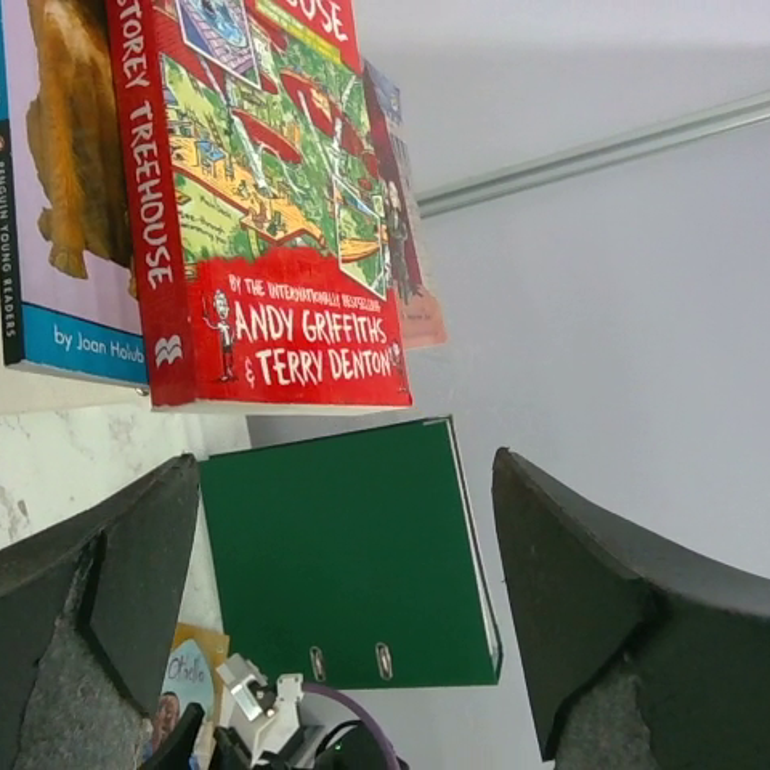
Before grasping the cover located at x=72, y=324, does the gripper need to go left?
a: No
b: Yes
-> b
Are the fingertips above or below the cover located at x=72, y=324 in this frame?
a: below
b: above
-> a
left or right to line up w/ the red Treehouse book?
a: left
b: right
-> a
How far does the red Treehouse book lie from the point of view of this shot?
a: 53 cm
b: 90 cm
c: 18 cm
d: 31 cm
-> c
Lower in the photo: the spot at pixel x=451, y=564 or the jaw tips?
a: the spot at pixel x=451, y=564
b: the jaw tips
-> a
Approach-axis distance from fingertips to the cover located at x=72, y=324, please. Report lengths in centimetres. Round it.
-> 1 cm
